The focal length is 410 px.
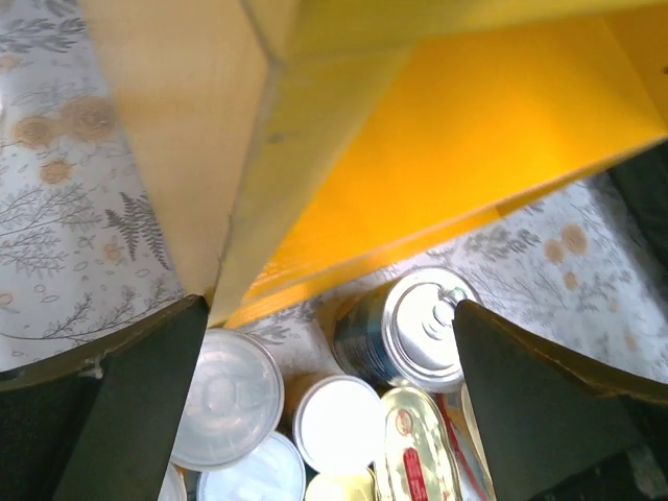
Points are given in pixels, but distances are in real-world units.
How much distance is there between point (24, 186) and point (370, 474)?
1.149 ft

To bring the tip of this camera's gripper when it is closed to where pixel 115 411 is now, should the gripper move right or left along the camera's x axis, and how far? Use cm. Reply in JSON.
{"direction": "left", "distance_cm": 4.6}

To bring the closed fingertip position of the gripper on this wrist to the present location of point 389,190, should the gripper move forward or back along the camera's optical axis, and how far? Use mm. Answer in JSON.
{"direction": "forward", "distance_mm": 48}

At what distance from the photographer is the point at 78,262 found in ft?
1.041

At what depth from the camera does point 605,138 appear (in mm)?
261

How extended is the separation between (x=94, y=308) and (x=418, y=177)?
26.6cm

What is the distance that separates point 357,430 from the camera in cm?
28.0

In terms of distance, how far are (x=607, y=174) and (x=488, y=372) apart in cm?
55.2

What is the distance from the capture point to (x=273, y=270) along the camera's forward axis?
169mm

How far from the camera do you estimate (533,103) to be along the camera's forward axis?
9.68 inches

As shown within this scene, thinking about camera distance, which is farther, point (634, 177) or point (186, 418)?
point (634, 177)

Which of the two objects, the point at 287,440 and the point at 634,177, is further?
the point at 634,177

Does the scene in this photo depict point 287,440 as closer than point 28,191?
Yes

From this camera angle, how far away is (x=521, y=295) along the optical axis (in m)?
0.446

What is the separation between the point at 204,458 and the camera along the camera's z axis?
18.7 centimetres

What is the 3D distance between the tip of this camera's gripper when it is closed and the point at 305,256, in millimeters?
33

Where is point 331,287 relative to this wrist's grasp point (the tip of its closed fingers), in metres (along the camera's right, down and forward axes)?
(-0.001, 0.011, 0.228)

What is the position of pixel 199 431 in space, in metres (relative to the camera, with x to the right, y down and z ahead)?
(-0.065, 0.083, 0.191)

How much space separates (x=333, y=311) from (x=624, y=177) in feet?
1.346

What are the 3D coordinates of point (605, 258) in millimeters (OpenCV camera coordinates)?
(336, 3, 501)

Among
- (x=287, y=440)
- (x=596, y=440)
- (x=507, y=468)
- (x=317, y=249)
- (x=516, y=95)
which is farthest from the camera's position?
(x=287, y=440)

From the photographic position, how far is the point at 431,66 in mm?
226

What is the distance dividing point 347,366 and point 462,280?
0.125 metres

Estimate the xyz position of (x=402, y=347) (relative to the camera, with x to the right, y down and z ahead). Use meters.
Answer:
(0.043, 0.060, 0.268)

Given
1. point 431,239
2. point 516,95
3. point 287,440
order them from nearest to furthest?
point 516,95
point 287,440
point 431,239

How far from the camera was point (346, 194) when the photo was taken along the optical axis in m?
0.188

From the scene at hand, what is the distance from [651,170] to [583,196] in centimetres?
7.7
